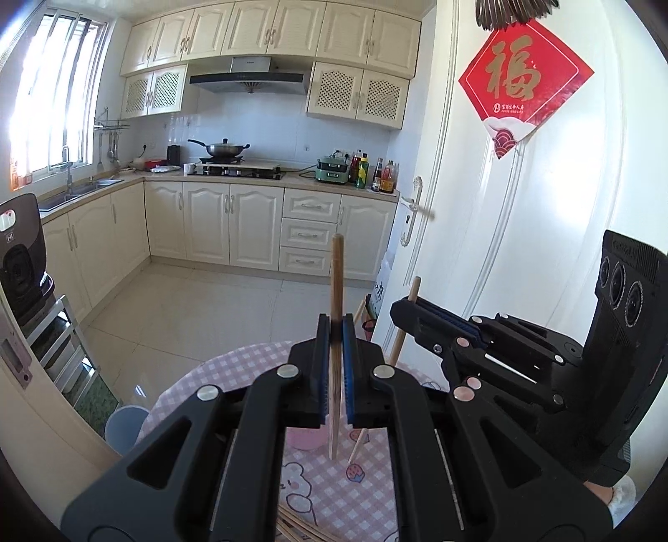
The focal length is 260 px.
Tell me the distance from the viewpoint to the point at 455,269.

62.7 centimetres

As seen in the photo, which lies farther from the camera: the white door at 522,234 or the pink cup at 305,438?

The white door

Along the viewing direction, how far away is the point at 318,36?

136.4 centimetres

